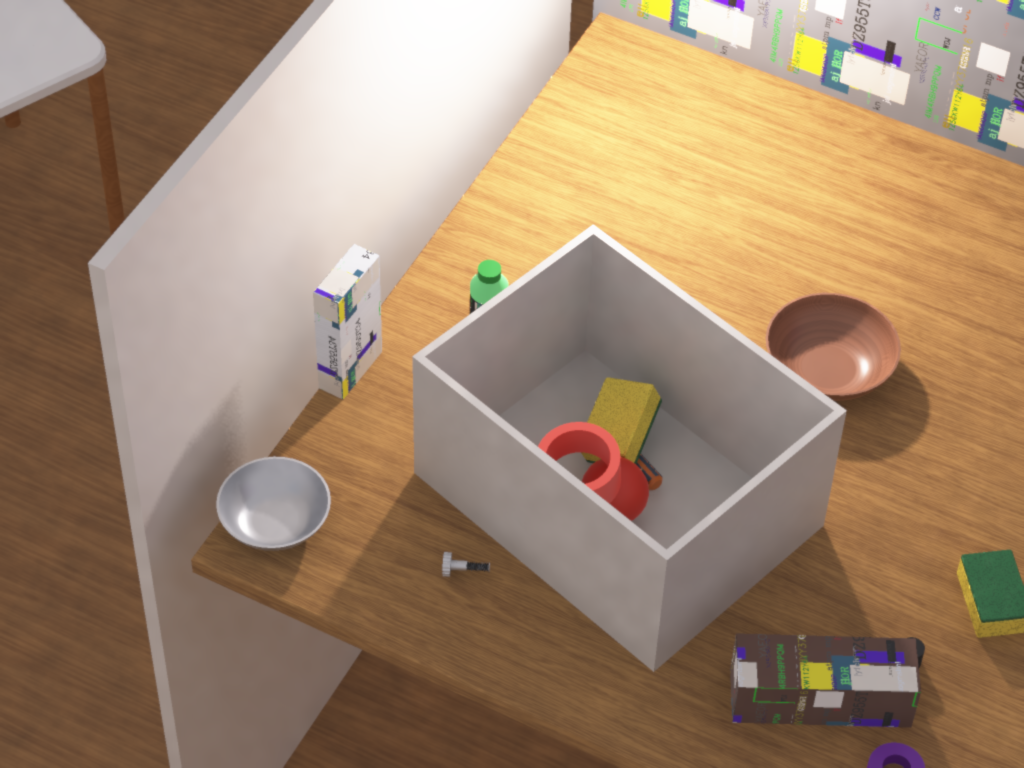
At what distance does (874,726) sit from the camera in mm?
2823

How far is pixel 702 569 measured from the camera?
2.790m

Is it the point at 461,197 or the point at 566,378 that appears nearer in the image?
the point at 566,378

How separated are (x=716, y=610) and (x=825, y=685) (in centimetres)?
18.6

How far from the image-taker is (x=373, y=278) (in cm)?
303.6

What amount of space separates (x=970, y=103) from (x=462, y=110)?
0.686m

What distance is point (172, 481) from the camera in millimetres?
2956

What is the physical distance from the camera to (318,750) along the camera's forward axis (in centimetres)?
376.7

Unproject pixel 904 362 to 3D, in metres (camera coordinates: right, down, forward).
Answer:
(0.499, -0.027, 3.170)

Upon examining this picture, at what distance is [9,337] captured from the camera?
4.275 metres

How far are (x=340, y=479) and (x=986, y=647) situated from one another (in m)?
0.795

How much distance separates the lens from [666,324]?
2.993 meters

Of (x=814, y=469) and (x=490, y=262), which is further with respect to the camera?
(x=490, y=262)

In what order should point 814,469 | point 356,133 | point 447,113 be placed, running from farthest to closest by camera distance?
point 447,113 > point 356,133 > point 814,469

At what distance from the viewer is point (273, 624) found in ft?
11.379

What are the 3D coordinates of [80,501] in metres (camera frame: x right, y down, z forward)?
(-0.702, 0.191, 4.056)

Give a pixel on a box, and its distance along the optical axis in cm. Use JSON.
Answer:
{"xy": [348, 321], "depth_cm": 302.1}

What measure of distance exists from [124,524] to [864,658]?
1.605 m
